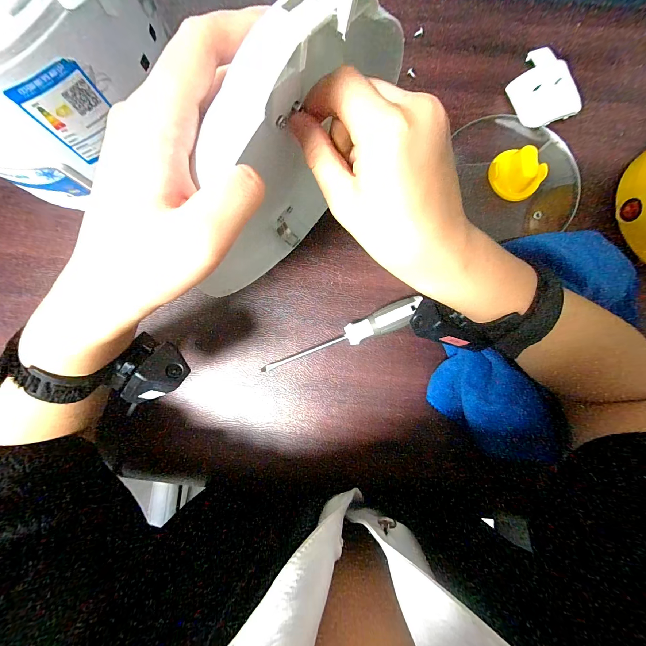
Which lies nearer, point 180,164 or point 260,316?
point 180,164

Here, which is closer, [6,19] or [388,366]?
[6,19]

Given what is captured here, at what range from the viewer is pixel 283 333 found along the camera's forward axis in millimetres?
319

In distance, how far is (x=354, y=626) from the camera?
0.513 feet

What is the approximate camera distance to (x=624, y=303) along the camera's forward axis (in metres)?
0.320

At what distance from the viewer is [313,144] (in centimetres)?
15.7

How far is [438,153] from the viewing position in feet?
0.455

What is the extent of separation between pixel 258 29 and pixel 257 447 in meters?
0.324

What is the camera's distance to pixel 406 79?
34.1 centimetres

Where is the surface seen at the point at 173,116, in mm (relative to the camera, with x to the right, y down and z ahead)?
(-59, -81, 111)

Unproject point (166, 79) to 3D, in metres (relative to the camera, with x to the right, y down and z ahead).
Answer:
(-0.060, -0.094, 0.110)

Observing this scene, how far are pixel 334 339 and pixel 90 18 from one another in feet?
0.952

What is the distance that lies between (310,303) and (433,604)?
25.1cm

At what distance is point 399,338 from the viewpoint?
0.316 m

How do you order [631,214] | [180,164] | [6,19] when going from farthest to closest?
[631,214] > [6,19] > [180,164]

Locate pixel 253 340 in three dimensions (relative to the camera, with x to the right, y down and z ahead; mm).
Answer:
(-78, 19, 319)

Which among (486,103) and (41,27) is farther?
(486,103)

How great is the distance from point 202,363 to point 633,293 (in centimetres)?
48.3

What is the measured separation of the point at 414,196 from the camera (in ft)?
0.490

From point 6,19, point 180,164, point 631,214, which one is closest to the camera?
point 180,164

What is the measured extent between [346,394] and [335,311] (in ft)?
0.304

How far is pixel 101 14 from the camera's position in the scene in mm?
174

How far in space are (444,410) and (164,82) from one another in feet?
1.060
